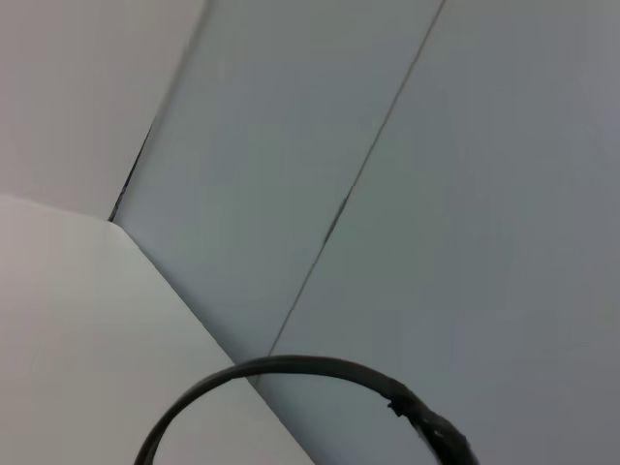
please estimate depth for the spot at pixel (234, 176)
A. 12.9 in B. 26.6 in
B.
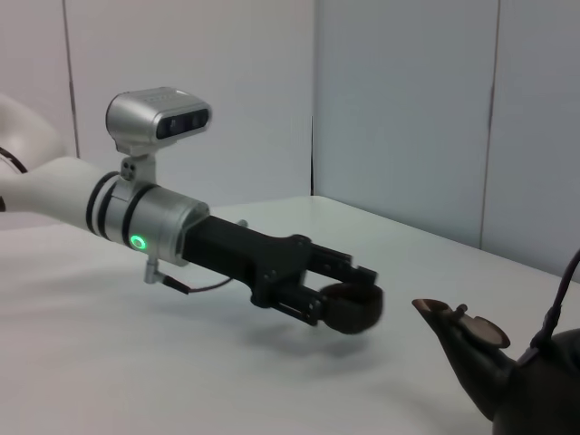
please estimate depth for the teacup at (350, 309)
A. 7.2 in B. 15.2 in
B.
